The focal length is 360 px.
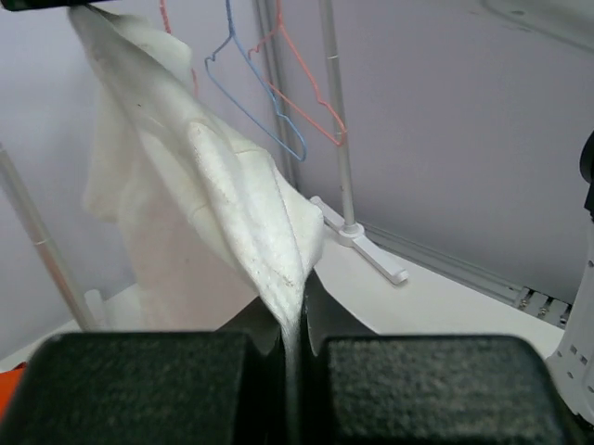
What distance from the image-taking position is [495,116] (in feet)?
1.912

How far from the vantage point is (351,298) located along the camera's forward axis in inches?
26.11

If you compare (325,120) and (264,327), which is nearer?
(264,327)

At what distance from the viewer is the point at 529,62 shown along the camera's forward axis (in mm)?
514

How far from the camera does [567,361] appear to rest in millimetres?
309

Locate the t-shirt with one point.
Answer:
[218,185]

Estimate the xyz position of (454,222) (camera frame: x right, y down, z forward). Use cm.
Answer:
(31.3, -0.5, 73.4)

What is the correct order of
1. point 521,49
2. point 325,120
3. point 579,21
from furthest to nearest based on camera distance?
point 325,120 > point 521,49 > point 579,21

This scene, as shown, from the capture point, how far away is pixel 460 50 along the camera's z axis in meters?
0.574

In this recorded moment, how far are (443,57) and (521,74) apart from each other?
125 millimetres

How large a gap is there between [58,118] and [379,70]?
0.586 m

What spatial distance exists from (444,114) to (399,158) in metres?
0.139

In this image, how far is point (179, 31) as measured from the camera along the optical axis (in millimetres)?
716

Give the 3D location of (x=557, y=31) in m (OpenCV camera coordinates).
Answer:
(0.113, -0.085, 0.157)

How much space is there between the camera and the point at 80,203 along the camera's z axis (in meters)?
0.685

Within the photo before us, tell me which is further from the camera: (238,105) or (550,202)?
(238,105)

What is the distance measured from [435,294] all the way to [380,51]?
0.460 metres

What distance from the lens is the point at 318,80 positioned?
812 mm
